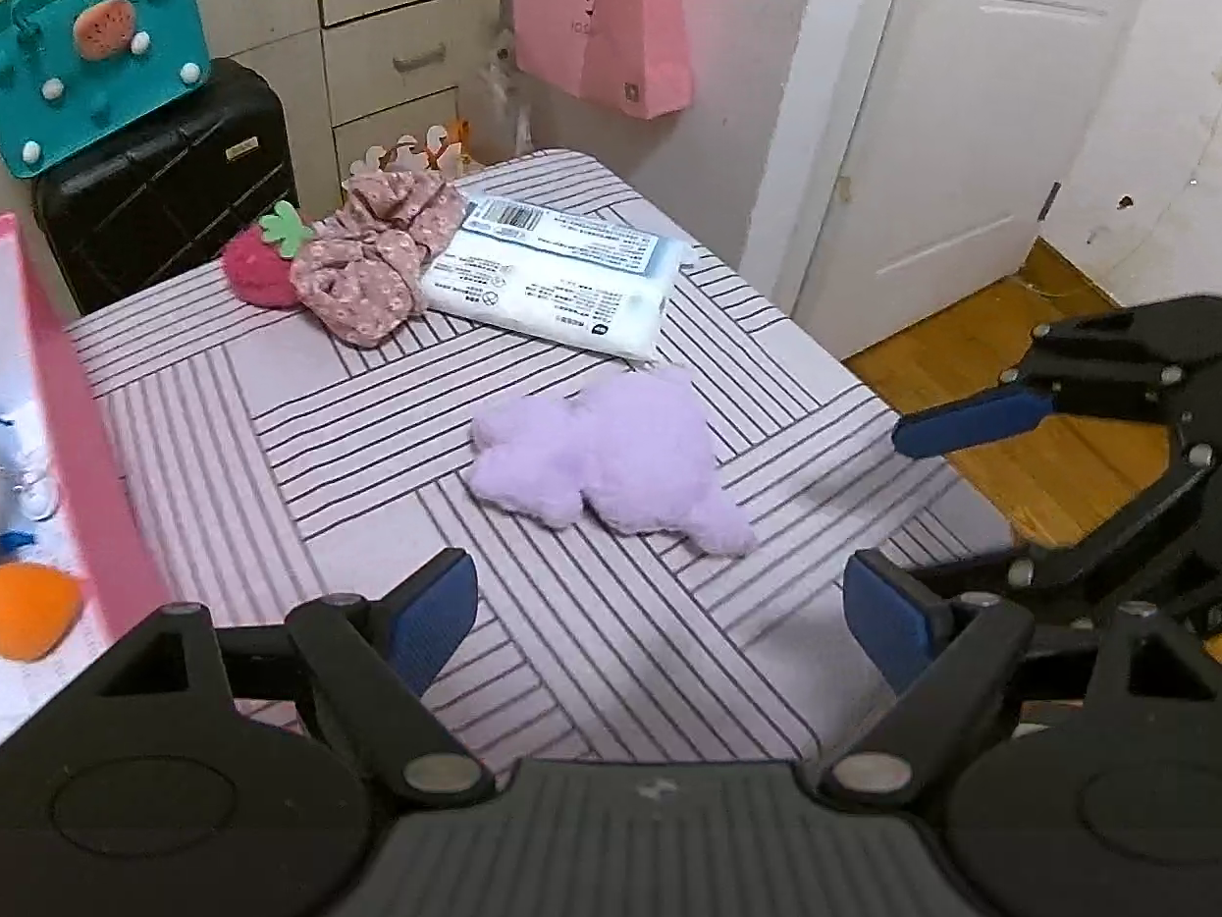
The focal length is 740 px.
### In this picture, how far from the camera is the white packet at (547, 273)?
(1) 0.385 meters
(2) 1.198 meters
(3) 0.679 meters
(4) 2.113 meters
(1) 0.385 meters

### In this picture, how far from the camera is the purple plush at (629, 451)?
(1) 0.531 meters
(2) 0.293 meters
(2) 0.293 meters

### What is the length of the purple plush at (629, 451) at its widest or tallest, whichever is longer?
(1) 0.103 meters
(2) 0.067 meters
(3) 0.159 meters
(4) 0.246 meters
(1) 0.103 meters

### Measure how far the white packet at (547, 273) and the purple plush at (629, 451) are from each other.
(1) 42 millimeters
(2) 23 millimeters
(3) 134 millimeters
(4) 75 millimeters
(3) 134 millimeters

